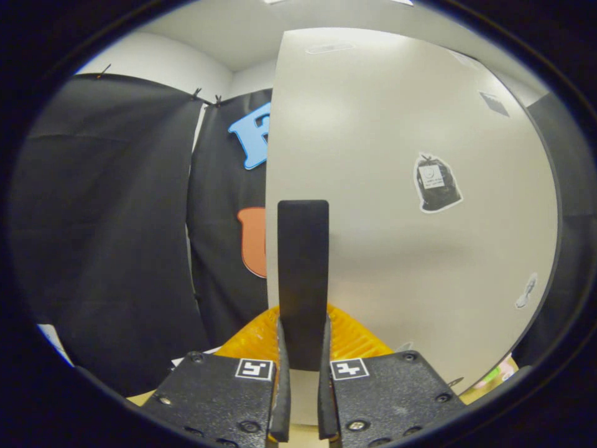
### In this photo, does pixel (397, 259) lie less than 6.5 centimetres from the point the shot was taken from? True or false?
False.

